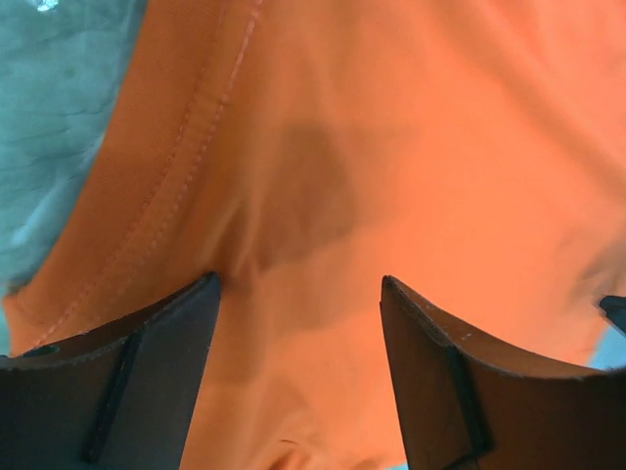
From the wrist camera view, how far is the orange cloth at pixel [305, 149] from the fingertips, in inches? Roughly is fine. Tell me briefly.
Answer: Around 2 inches to the orange cloth.
